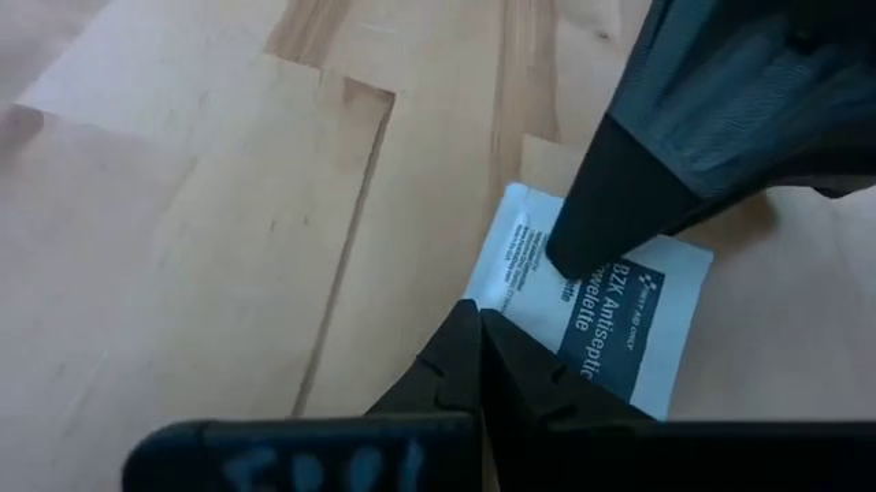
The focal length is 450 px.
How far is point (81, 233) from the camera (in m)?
0.081
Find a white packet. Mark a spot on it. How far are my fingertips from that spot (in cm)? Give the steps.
Where the fingertips would meet: pixel (483, 327), depth ~ 11.0 cm
White packet: pixel (609, 320), depth ~ 9.8 cm
Ahead = object depth - fingertip depth = 9.8 - 11.0 = -1.2 cm
Right of the fingertips ~ 2.7 cm
Down from the fingertips ~ -0.3 cm
Straight-line distance = sqrt(ahead**2 + right**2 + down**2) = sqrt((-1.2)**2 + 2.7**2 + (-0.3)**2) = 3.0 cm
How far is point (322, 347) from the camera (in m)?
0.084
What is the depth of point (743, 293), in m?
0.119
